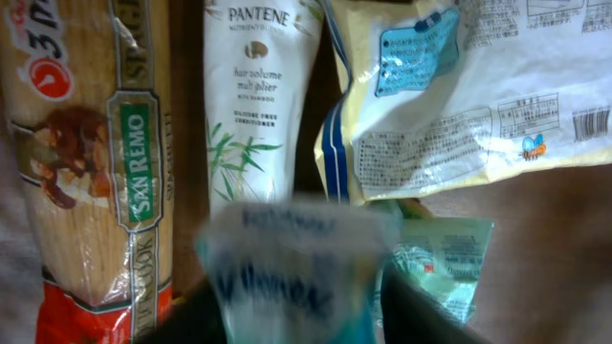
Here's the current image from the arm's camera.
Input: Which side would I find the Pantene tube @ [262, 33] on relative to my fingers, left or right?
Output: Left.
Input: Find the gripper-frame vertical offset from the pointing axis to the Pantene tube. Spell it out.
Output: Up: three inches.
Input: Along the approach direction, how far must the gripper still advance to reach the Pantene tube? Spell it out.
Output: Four inches.
